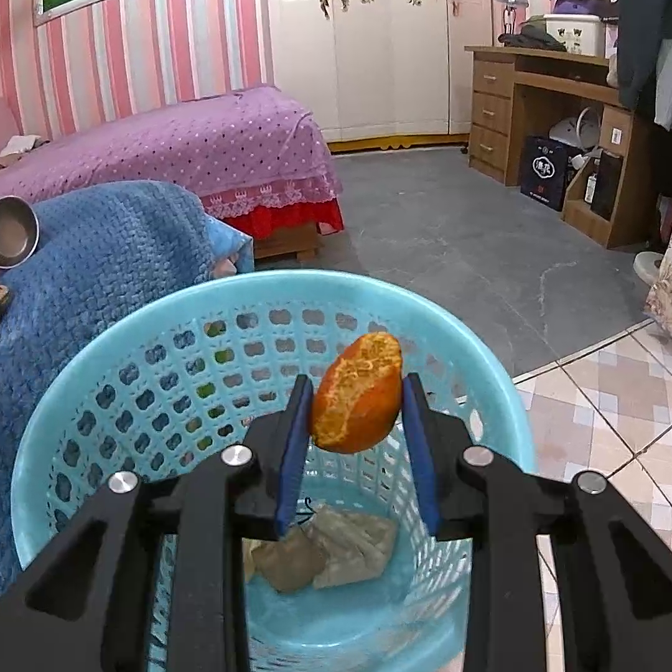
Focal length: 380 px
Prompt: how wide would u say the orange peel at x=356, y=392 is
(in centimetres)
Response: 2.6 centimetres.

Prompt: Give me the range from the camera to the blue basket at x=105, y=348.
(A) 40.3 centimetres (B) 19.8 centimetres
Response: (B) 19.8 centimetres

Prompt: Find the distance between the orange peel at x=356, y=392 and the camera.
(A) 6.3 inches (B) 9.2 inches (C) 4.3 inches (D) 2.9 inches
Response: (C) 4.3 inches

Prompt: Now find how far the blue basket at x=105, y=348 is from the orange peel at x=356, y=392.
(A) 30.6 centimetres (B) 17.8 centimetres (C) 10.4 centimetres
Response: (B) 17.8 centimetres

